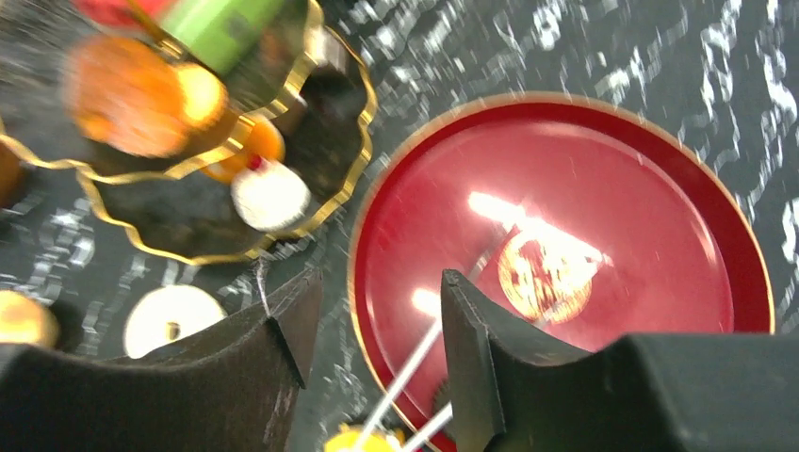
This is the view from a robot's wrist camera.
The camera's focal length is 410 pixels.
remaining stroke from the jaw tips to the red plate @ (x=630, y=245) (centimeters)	11.5
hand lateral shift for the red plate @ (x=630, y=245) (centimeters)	19.4 right
